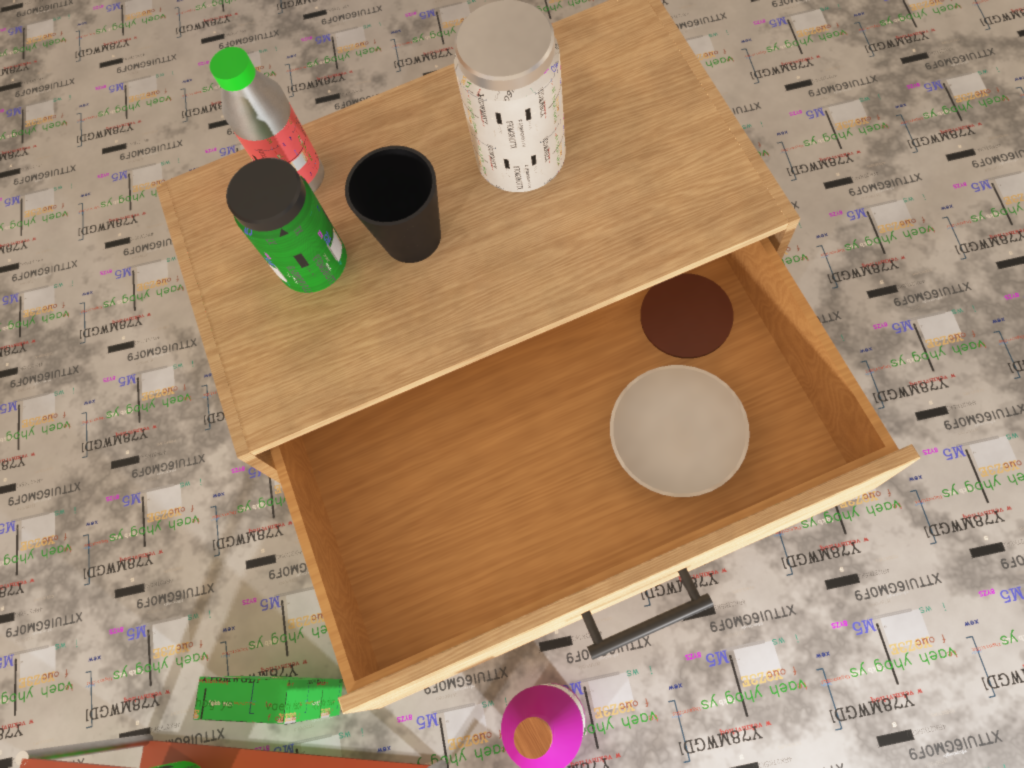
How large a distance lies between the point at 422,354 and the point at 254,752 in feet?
1.87

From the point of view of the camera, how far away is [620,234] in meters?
0.69

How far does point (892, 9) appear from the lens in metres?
1.21

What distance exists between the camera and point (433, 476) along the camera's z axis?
763 millimetres

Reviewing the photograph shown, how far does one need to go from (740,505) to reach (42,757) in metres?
0.69

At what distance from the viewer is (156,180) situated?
1.23 meters

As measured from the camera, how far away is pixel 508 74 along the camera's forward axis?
578 mm

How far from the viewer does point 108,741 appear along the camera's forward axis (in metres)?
0.88

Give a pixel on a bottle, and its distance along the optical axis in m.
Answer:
(263, 115), 0.634 m

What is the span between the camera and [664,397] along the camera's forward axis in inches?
29.88

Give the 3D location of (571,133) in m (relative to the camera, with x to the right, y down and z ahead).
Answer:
(0.053, -0.224, 0.730)

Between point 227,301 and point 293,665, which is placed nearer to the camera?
point 227,301

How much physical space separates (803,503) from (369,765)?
0.60 meters

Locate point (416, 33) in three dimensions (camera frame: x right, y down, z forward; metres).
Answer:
(-0.150, -0.551, 1.280)

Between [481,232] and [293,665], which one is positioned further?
[293,665]

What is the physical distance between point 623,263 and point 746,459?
215mm

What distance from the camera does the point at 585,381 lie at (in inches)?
30.69

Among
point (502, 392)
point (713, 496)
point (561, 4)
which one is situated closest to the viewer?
point (713, 496)
